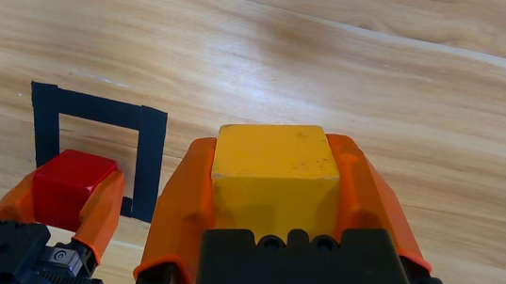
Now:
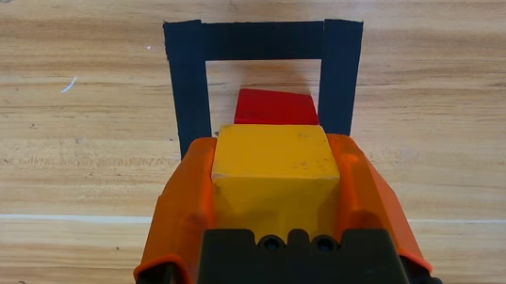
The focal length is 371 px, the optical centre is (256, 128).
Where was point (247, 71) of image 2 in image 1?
[87, 127]
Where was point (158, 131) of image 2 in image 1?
[21, 152]
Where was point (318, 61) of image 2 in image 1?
[137, 132]
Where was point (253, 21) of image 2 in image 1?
[93, 94]
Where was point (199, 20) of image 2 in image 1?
[56, 85]
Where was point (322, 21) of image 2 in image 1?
[140, 105]
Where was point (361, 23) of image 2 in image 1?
[166, 114]
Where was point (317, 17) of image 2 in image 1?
[136, 102]
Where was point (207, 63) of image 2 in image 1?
[60, 115]
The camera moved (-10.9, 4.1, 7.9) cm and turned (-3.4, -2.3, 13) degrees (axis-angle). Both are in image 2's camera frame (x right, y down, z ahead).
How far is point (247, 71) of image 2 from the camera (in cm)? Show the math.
Same point in image 1: (87, 127)
Lens distortion: small
Without the rotation = (87, 127) rotated by (3.4, 2.3, -13) degrees = (106, 141)
Disparity in x = 106 - 247 = -141 px
Pixels from centre = 106 - 256 = -150 px
Depth = (focal length * move right - pixels from centre * move ahead) / disparity = (371 * (-10.9) - (-150) * 7.9) / (-141) = (-4043.9 - (-1185)) / (-141) = -2858.9 / (-141) = 20.3 cm
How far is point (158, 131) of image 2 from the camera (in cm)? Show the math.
Same point in image 1: (21, 152)
Lens distortion: small
Without the rotation = (21, 152) rotated by (3.4, 2.3, -13) degrees = (51, 179)
Disparity in x = 51 - 158 = -107 px
Pixels from centre = 51 - 256 = -205 px
Depth = (focal length * move right - pixels from centre * move ahead) / disparity = (371 * (-10.9) - (-205) * 7.9) / (-107) = (-4043.9 - (-1619.5)) / (-107) = -2424.4 / (-107) = 22.7 cm
